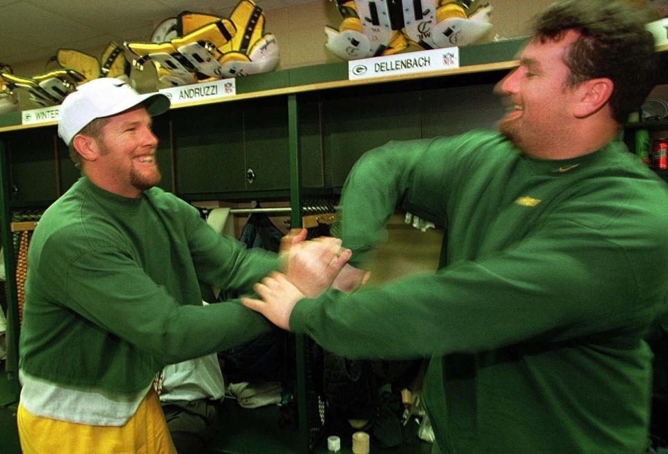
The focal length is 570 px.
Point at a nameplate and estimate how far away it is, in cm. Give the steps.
Position in the image: (403, 64)
Opposite edges: (348, 71), (458, 57)
Apparent size = √((458 - 348)² + (71 - 57)²) = 111 px
Real size ≈ 33.8 cm
Depth = focal length · real size / apparent size = 570 · 33.8 / 111 = 173.6 cm
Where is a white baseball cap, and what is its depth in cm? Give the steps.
Position in the image: (102, 104)
Opposite edges: (59, 113), (162, 94)
Apparent size = √((162 - 59)² + (113 - 94)²) = 105 px
Real size ≈ 26.2 cm
Depth = focal length · real size / apparent size = 570 · 26.2 / 105 = 142.2 cm
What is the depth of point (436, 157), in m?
1.176
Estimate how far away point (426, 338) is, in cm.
88.0
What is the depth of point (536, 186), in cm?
98.2
